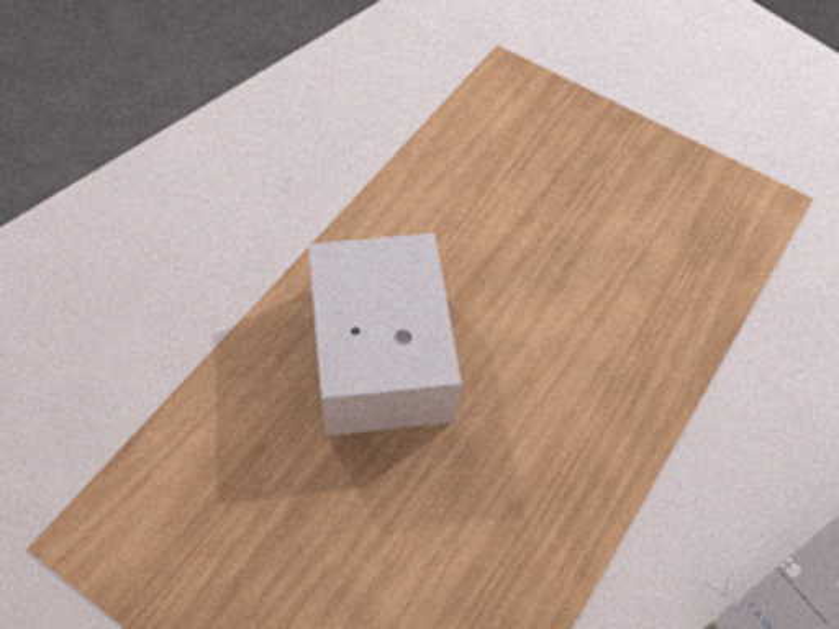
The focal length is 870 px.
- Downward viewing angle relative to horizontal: 59 degrees
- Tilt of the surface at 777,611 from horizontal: 0 degrees
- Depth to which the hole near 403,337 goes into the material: 0.3 cm
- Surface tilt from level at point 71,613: 0 degrees
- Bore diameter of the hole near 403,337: 0.8 cm
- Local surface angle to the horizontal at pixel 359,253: 0 degrees
